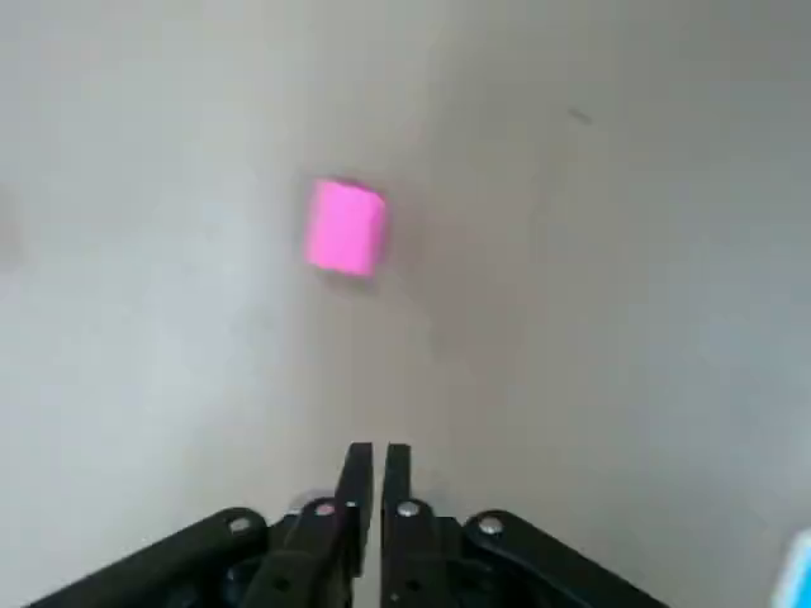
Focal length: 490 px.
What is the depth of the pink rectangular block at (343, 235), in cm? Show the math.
Real size ≈ 3.4 cm
Edge pixels: (338, 271), (352, 185)
Size in the image = √((352 − 338)² + (271 − 185)²) = 87 px
Distance = focal length × real size ÷ size in the image = 490 × 3.4 ÷ 87 = 19.1 cm
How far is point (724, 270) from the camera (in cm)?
20.3
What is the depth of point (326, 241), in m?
0.192
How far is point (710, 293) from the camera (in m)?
0.205
